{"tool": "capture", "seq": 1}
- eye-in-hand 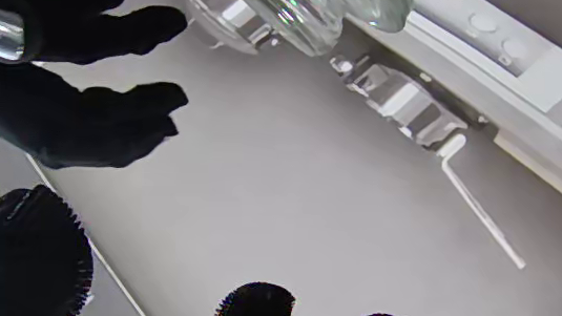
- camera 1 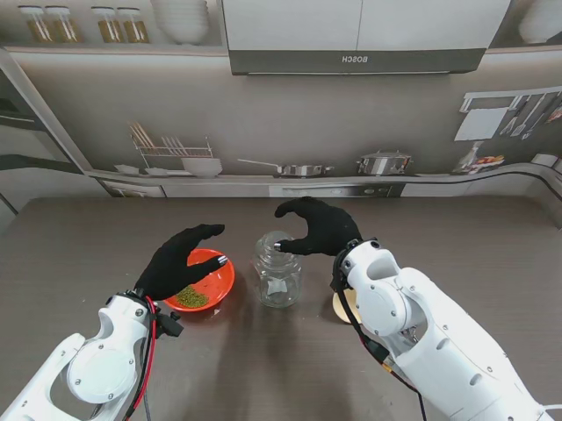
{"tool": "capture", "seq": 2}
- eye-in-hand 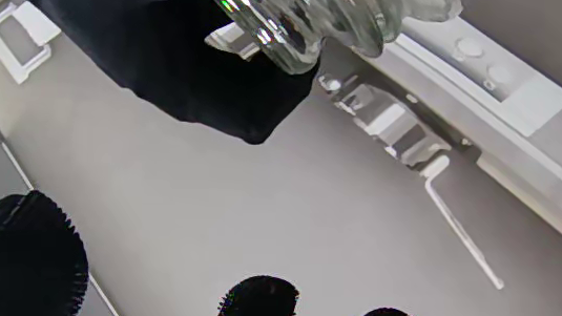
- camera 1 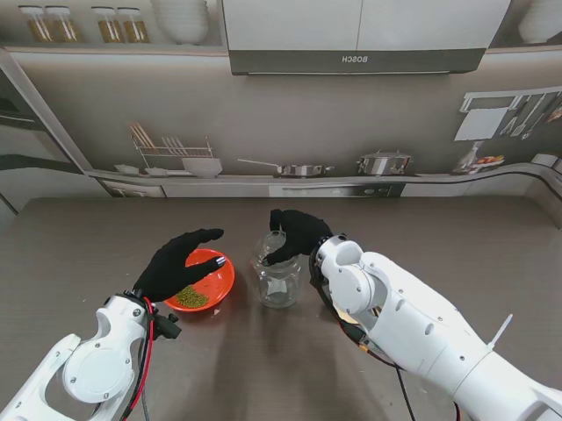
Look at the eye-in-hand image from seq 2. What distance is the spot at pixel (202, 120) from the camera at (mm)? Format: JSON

{"value_mm": 276}

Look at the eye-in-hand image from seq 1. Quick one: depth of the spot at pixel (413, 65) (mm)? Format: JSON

{"value_mm": 548}

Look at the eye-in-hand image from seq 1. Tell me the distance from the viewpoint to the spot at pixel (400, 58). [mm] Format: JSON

{"value_mm": 555}

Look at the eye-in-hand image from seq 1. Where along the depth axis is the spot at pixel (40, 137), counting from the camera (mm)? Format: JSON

{"value_mm": 257}

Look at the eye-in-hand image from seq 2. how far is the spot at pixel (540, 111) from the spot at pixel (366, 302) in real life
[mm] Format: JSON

{"value_mm": 232}

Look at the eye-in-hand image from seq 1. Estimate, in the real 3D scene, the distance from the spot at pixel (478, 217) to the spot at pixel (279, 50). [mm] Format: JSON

{"value_mm": 267}

